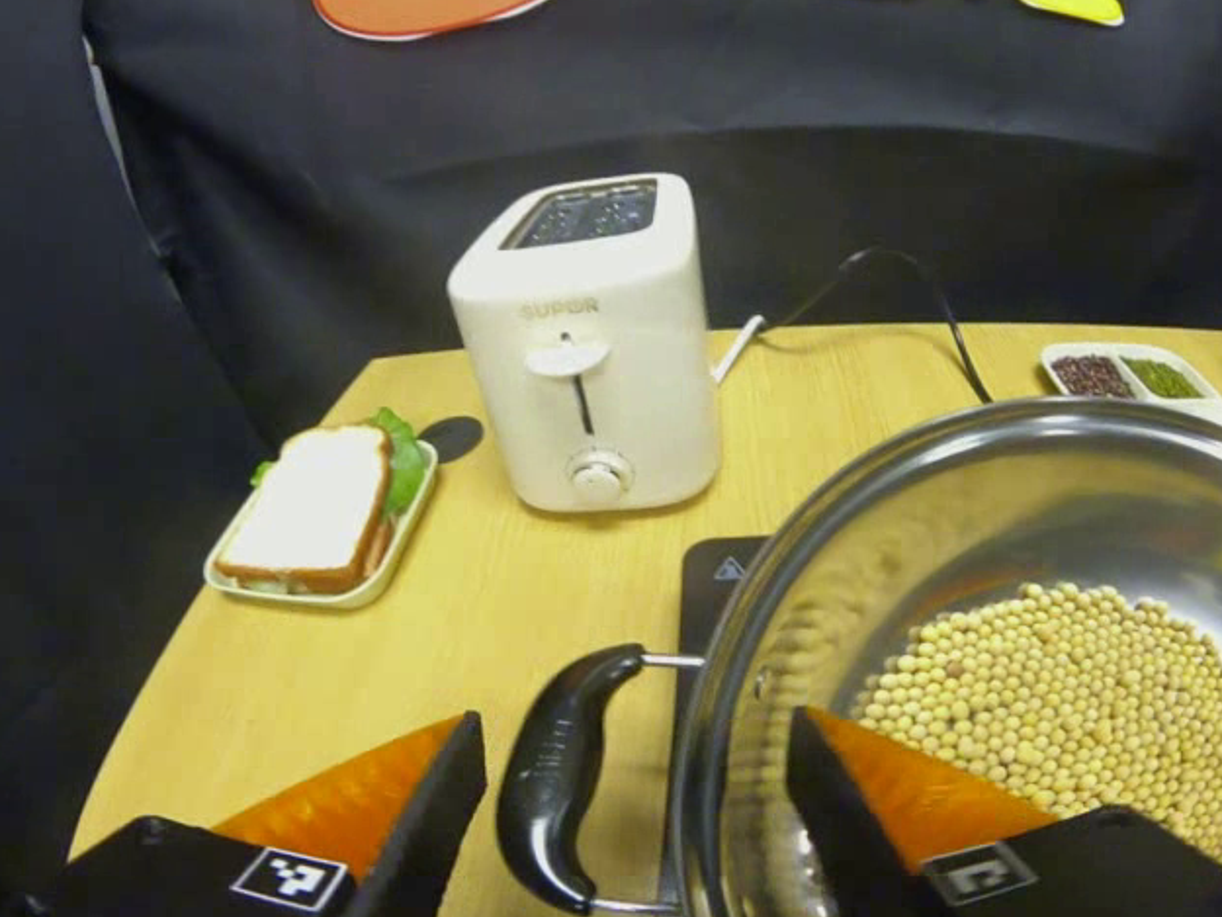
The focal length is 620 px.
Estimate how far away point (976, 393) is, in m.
0.388
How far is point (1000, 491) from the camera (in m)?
0.192
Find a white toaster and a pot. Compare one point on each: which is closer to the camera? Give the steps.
White toaster: at (577, 280), depth ≈ 24.7 cm
Pot: at (1142, 499), depth ≈ 18.4 cm
Depths: 18.4 < 24.7
Closer: pot
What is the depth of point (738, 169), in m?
0.459
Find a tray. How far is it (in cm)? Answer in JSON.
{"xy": [272, 597], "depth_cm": 27.6}
